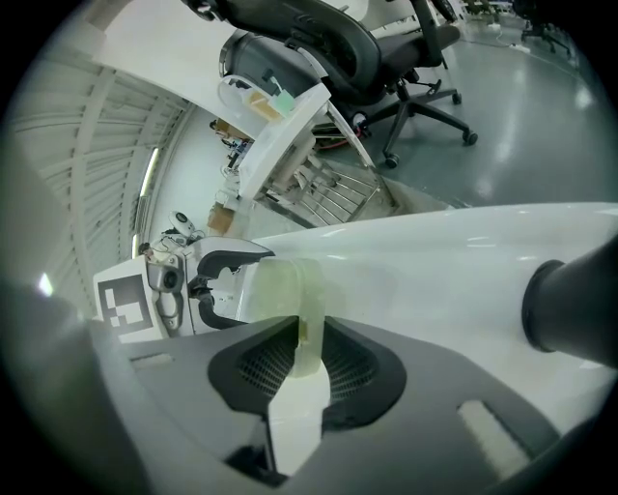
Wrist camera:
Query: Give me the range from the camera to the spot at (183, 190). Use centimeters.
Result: Close to 332.5 centimeters.
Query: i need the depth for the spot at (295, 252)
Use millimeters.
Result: It's about 177 millimeters away.
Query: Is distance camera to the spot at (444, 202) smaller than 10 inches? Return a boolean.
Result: False
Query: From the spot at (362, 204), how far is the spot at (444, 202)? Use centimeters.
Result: Estimated: 43.6 centimeters.
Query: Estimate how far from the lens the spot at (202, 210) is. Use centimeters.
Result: The depth is 383.7 centimeters.
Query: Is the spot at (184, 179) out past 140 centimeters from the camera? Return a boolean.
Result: True
